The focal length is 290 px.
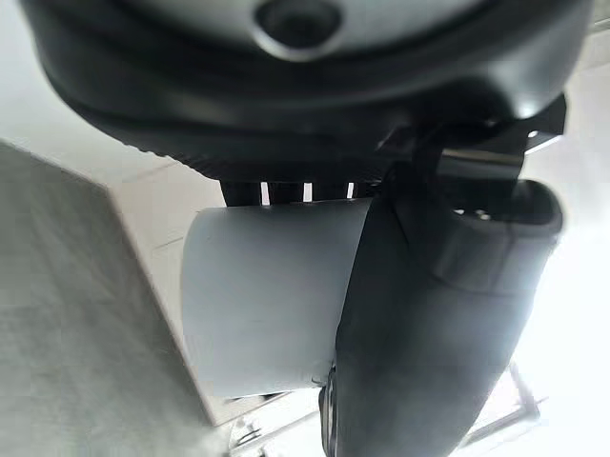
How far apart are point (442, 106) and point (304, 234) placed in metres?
0.055

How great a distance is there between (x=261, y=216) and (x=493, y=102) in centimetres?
7.2

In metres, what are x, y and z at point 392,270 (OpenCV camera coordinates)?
(0.016, 0.006, 0.060)

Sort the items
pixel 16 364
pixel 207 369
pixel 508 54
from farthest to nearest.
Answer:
pixel 16 364, pixel 207 369, pixel 508 54

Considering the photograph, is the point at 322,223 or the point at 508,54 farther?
the point at 322,223

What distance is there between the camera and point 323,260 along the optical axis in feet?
0.292

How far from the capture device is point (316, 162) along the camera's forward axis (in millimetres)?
67

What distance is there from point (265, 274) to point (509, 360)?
0.065 metres

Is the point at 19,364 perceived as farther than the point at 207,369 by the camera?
Yes

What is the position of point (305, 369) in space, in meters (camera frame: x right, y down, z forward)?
(-0.004, 0.040, 0.089)

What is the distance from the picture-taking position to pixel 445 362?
0.201 ft

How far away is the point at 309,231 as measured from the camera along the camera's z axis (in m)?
0.094

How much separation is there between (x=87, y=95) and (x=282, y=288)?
6.2 cm

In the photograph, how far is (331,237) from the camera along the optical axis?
0.302ft

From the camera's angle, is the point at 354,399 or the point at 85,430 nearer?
the point at 354,399

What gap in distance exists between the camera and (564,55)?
43 mm

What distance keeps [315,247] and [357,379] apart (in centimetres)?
3.9

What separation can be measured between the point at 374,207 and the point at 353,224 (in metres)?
0.029

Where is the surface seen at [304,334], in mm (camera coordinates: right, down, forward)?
(-4, 28, 87)

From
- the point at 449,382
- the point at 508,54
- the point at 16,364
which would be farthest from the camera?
the point at 16,364

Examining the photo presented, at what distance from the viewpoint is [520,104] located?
0.049m

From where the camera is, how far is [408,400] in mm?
67

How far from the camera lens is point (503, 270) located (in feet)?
0.167
